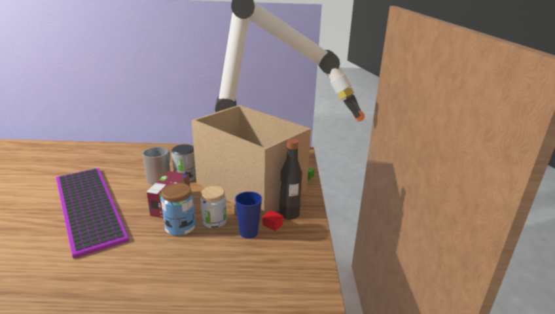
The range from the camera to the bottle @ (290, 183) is 101 centimeters.
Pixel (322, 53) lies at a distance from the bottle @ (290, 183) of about 56 centimeters.
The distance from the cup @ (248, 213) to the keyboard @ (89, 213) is 46 centimeters.
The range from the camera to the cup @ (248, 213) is 94 centimeters.
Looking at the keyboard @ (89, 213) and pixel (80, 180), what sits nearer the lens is the keyboard @ (89, 213).
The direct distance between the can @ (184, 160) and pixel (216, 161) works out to 13 centimeters.
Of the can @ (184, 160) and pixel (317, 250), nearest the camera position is pixel (317, 250).
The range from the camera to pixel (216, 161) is 112 centimeters.
